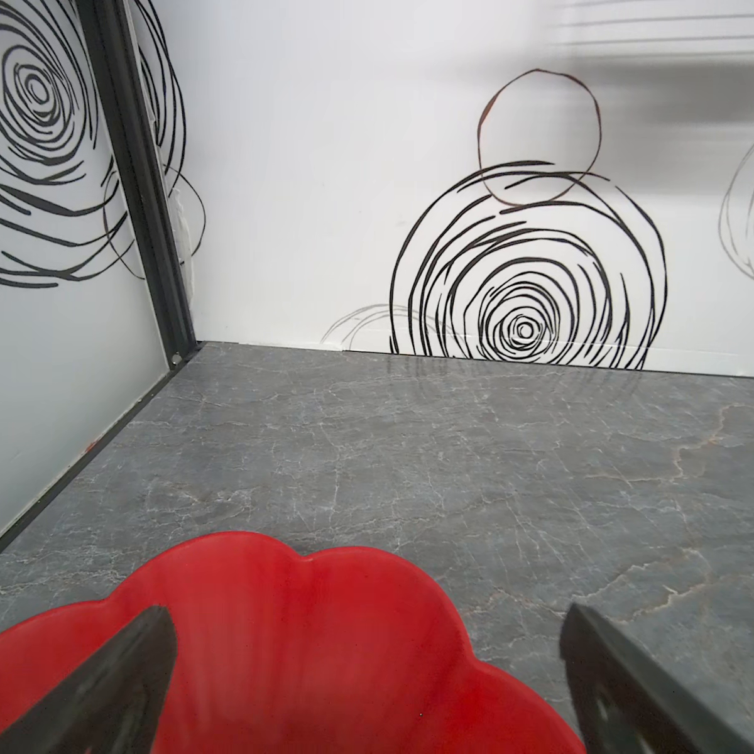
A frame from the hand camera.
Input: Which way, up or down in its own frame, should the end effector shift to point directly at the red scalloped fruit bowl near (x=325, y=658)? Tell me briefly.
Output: Move down.
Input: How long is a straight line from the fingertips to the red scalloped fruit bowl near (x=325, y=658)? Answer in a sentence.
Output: The distance from the fingertips to the red scalloped fruit bowl is 0.134 m.
